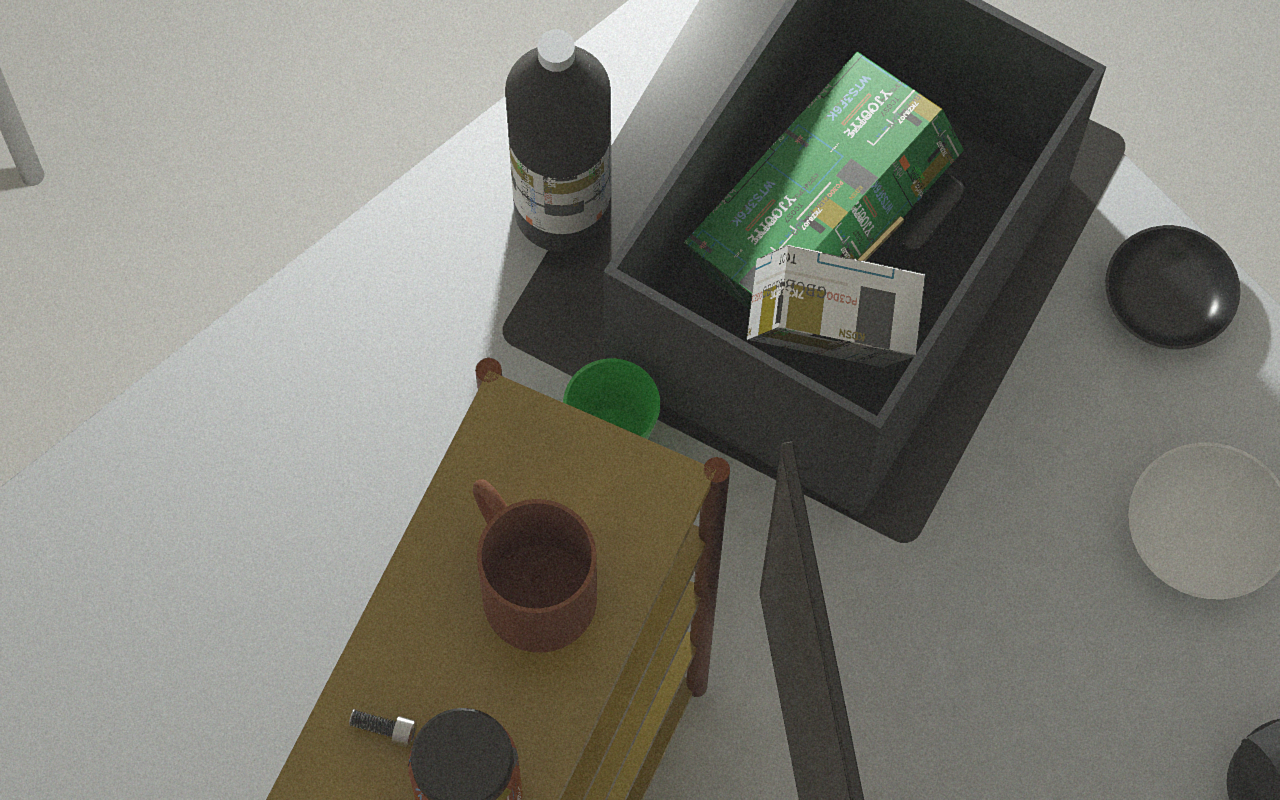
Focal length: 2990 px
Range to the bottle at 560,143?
~2.47 m.
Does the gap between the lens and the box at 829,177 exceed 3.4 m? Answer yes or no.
No.
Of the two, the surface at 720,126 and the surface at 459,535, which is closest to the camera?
The surface at 459,535.
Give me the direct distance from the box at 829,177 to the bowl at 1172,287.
~0.37 m.
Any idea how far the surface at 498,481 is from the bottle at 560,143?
~0.52 m.
